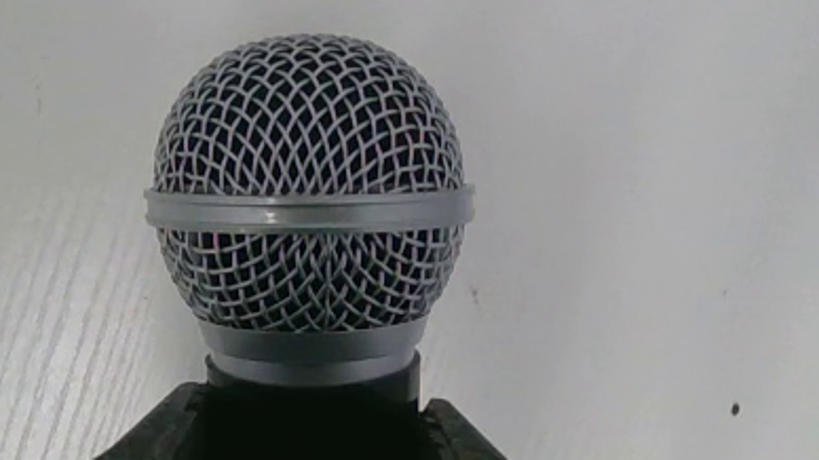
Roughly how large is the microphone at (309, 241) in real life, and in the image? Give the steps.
Real size ~ 5.1 cm
Opposite edges: (309, 34), (309, 385)
Apparent size = 385 - 34 = 351 px
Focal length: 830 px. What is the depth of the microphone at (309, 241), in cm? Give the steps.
Distance from the camera = focal length * real size / apparent size = 830 * 5.1 / 351 = 12.1 cm
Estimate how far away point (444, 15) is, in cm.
23.0
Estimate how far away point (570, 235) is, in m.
0.243
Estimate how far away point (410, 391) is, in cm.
13.0
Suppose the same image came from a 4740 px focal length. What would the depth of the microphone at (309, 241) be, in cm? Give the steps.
Distance from the camera = focal length * real size / apparent size = 4740 * 5.1 / 351 = 68.9 cm
